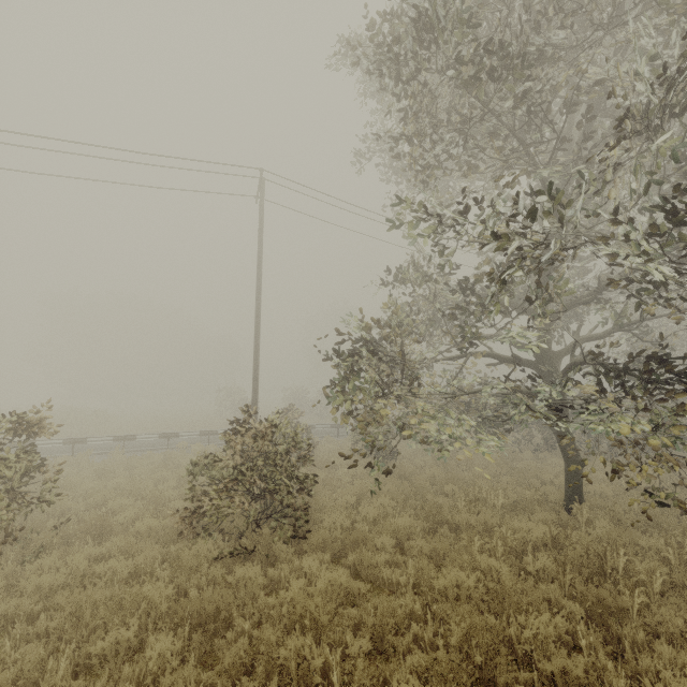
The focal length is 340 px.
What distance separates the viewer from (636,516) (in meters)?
8.52

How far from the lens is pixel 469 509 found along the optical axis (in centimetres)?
827

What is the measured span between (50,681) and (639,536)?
10.2 metres

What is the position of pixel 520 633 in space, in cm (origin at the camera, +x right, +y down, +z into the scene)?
(231, 380, 449)

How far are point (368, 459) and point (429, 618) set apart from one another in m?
9.16

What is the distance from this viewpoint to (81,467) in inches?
532

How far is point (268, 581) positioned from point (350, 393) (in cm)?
367

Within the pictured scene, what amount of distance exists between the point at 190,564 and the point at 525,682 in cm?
519

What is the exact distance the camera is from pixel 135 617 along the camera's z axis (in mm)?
4648

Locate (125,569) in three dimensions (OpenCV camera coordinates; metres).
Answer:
(-3.82, 3.95, 6.01)

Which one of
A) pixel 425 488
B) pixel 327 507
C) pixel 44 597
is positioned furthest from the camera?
pixel 425 488

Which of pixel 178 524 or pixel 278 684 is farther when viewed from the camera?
pixel 178 524

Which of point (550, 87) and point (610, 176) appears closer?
point (610, 176)

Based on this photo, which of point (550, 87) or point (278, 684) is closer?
point (278, 684)

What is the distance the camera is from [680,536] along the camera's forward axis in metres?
6.63

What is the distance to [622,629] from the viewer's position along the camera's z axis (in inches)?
198

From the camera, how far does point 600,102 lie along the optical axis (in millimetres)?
7598

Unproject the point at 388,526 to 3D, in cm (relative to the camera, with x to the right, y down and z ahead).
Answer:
(97, 397, 746)

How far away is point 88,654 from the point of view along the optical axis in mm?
4281

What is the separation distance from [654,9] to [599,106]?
5.47 ft

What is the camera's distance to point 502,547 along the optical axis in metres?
6.38

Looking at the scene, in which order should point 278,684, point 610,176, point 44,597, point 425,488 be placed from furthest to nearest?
point 425,488 > point 44,597 > point 610,176 > point 278,684
